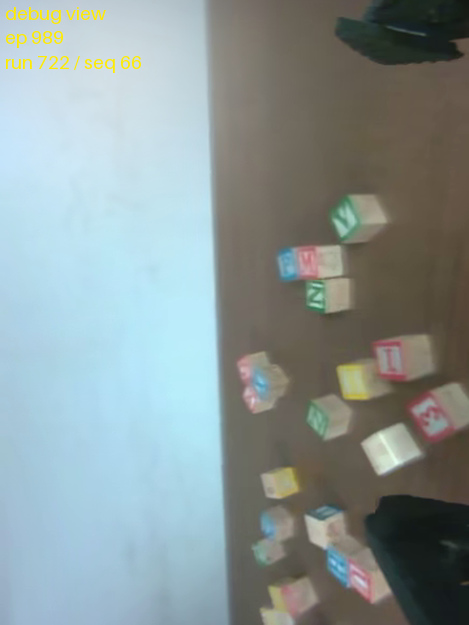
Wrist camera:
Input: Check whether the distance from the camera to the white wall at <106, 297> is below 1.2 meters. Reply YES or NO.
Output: YES
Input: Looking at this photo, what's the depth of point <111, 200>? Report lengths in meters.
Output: 0.566
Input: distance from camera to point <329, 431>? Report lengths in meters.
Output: 0.424
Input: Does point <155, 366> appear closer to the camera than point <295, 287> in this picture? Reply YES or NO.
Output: NO
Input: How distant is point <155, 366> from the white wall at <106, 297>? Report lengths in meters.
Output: 0.131
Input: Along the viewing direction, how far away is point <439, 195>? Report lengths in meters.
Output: 0.308
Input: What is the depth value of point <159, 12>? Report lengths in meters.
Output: 0.546
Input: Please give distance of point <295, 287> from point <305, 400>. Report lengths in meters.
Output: 0.134
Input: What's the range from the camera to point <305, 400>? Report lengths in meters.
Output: 0.499
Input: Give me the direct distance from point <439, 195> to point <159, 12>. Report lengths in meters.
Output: 0.467
